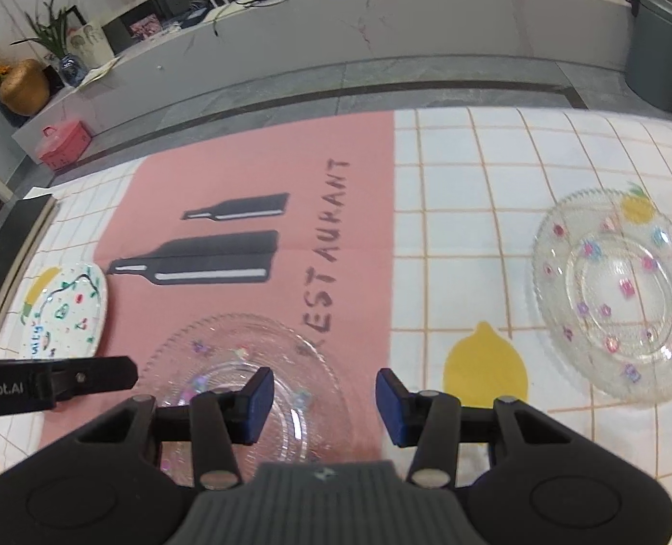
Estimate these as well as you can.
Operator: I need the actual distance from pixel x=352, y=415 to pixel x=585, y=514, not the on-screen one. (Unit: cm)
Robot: ~15.6 centimetres
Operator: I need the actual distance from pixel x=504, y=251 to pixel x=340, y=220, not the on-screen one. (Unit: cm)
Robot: ~11.5 centimetres
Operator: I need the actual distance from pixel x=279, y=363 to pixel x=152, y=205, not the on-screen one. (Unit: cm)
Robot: ~22.7 centimetres
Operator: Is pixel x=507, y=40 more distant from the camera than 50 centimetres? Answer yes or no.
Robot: Yes
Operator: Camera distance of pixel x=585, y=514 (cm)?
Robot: ~3.8 centimetres
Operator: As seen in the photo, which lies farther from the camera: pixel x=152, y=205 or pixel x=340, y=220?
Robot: Pixel x=152, y=205
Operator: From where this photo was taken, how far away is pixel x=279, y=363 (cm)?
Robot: ~21.1 centimetres
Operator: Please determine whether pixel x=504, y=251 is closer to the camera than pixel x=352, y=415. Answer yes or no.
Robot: No
